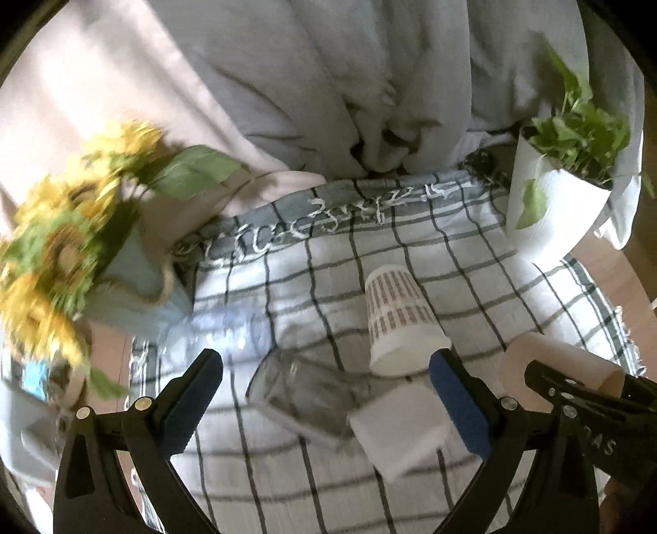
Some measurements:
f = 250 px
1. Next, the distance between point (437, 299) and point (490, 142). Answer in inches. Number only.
12.1
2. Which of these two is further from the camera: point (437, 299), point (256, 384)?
point (437, 299)
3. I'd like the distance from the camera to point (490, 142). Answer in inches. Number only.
12.7
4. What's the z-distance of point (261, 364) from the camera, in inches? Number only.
8.2
